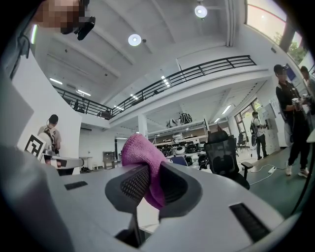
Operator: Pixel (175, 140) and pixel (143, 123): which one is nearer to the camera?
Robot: Pixel (175, 140)
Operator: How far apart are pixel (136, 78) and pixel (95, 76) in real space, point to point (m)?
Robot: 3.5 meters
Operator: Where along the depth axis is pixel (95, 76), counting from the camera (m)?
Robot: 4.1 meters
